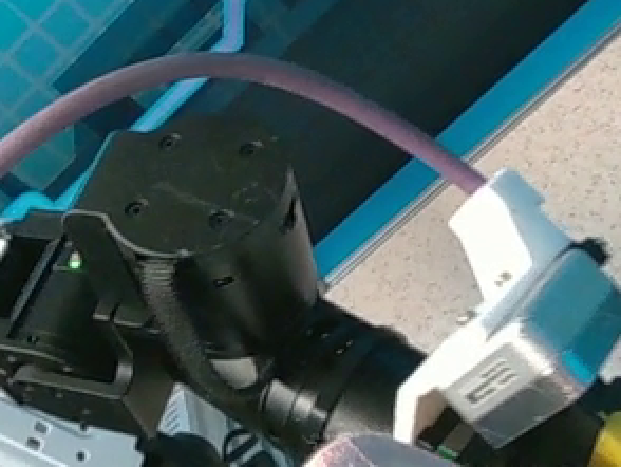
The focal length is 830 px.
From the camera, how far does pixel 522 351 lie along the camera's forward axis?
0.683 ft

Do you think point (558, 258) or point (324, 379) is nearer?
point (558, 258)

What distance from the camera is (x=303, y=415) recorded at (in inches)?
10.96

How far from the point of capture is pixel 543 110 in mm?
726

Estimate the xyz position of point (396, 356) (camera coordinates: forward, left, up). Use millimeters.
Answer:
(282, -29, -41)

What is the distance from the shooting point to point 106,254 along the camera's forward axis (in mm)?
261

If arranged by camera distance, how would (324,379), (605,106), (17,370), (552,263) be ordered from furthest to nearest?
(605,106) > (17,370) > (324,379) > (552,263)

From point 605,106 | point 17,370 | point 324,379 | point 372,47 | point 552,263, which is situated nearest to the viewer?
point 552,263

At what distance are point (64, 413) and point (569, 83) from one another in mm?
551

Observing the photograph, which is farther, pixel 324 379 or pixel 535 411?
pixel 324 379

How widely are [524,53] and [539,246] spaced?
2.082 ft

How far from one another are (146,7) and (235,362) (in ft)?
1.660

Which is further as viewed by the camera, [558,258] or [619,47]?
[619,47]

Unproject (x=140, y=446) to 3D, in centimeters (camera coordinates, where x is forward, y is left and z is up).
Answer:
(52.6, 10.8, -13.6)

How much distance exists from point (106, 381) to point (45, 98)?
18.87 inches

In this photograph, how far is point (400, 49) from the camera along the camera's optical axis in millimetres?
779

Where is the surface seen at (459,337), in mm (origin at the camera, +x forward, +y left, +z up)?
(227, -41, -28)

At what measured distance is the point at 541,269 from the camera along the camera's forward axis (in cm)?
21.7

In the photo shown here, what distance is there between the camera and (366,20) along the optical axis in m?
0.758

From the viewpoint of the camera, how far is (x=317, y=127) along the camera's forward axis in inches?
31.40

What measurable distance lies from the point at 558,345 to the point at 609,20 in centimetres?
63.3

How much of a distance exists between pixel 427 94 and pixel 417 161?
69 mm

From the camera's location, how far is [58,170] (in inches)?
29.83
